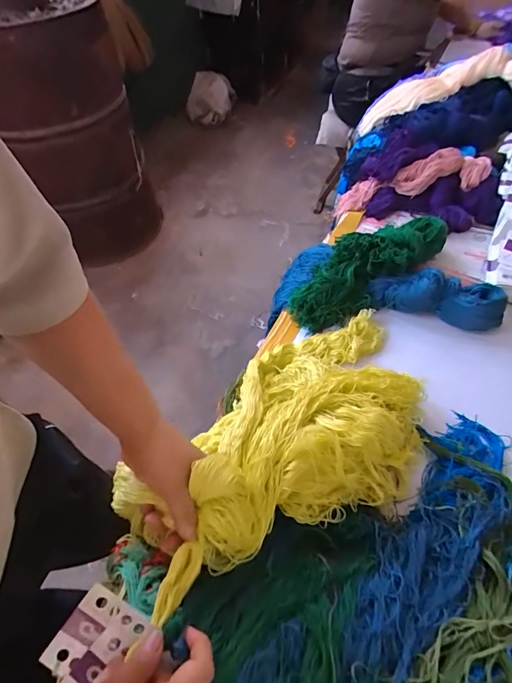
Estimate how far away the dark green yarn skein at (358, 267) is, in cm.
71.3
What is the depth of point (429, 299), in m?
0.630
